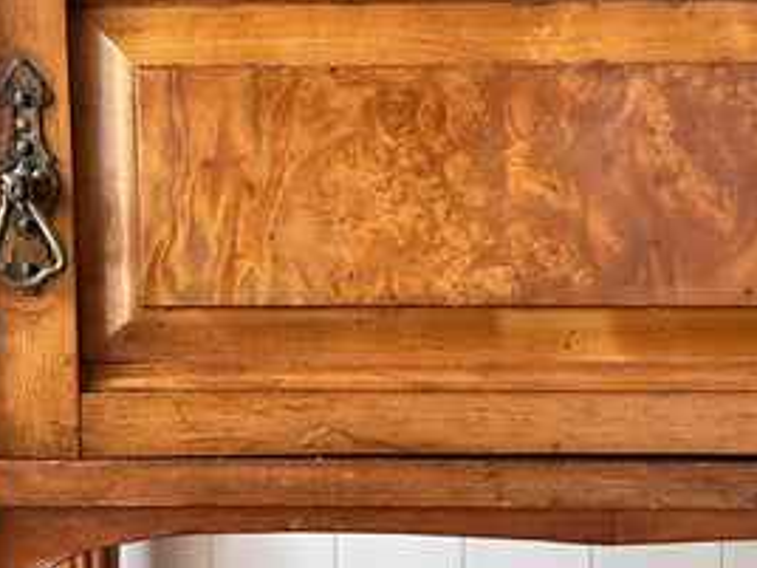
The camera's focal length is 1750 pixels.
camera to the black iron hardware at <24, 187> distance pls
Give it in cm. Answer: 55.6 cm.
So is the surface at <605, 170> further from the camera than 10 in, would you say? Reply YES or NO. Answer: YES.
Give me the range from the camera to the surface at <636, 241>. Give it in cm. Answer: 56.9 cm.
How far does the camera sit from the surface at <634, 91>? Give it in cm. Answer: 56.3 cm.
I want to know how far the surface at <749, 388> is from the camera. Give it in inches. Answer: 22.6 in.
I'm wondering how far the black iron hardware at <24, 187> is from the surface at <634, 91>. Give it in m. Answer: 0.197 m.
